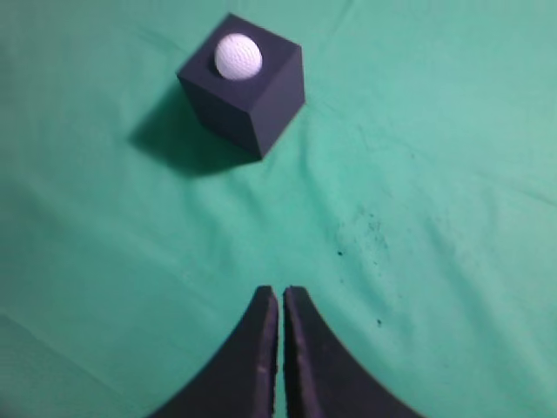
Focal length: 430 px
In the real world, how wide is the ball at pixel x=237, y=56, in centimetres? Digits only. 4.0
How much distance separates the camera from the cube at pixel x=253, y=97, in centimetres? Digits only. 36.0
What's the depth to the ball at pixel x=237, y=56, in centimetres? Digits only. 36.1
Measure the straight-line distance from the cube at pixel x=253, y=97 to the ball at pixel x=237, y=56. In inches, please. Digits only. 1.5
